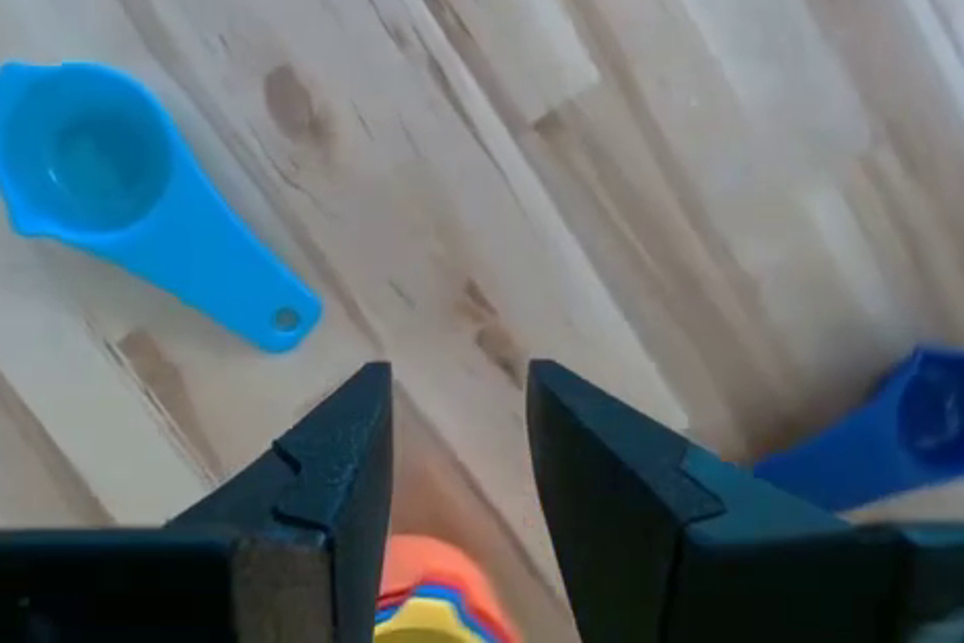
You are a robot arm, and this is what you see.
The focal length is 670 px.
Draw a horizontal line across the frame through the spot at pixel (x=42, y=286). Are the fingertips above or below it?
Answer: below
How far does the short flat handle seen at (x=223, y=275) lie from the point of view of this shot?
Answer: around 24.6 cm
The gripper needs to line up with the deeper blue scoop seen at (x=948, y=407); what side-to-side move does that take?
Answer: 21.4 cm to the right
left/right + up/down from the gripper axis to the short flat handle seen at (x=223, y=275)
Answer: 7.7 cm to the left; 3.1 cm down
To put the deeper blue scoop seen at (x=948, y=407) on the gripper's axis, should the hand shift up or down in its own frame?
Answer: down
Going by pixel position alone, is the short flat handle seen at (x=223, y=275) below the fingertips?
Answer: no
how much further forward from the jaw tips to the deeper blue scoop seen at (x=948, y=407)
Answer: around 14.1 cm
